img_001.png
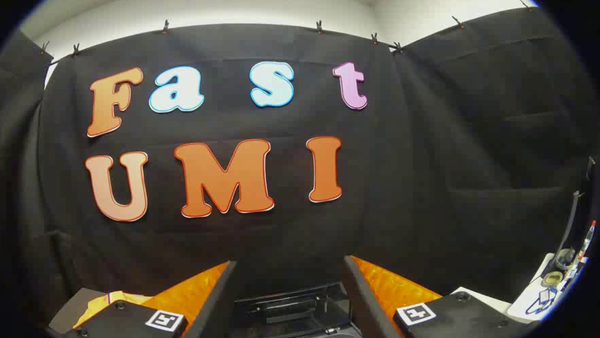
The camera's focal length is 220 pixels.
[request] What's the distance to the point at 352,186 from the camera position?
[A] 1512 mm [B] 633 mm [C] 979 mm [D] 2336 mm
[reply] C
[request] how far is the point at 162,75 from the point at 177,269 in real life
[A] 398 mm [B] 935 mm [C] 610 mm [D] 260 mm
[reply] B
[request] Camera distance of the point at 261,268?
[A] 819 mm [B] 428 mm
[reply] A
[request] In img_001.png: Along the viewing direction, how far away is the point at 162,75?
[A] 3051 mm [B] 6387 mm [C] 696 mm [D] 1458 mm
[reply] C
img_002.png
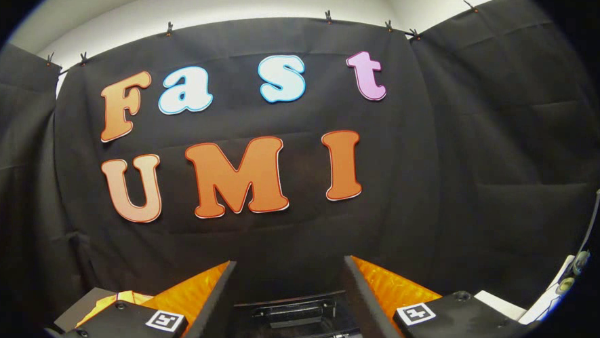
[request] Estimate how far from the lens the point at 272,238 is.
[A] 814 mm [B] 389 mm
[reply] A
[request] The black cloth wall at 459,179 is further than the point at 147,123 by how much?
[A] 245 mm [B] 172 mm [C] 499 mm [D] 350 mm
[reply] B
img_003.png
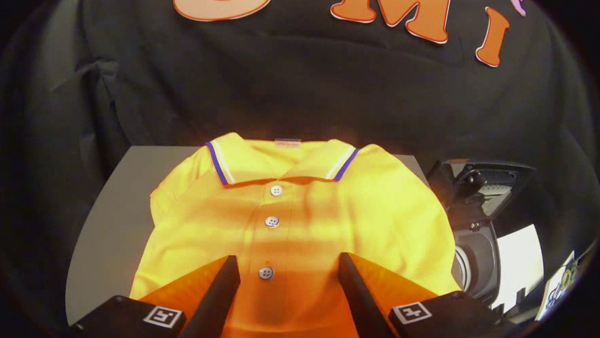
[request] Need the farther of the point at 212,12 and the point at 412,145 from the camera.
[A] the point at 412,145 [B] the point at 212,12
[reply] A
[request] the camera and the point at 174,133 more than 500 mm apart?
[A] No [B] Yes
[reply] B
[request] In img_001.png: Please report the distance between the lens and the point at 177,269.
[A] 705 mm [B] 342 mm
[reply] A
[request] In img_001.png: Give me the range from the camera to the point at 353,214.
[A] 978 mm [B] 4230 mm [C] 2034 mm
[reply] A
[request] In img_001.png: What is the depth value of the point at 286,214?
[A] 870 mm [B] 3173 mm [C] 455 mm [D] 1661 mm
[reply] A
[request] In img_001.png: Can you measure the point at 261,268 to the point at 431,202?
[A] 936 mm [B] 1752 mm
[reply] A
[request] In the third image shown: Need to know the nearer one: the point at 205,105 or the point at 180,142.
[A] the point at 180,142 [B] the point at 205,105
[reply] B
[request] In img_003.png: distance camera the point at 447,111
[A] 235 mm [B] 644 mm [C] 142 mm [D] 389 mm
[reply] B
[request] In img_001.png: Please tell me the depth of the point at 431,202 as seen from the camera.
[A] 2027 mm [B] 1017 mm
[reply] B
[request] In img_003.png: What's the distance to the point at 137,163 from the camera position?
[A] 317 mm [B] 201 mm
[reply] A
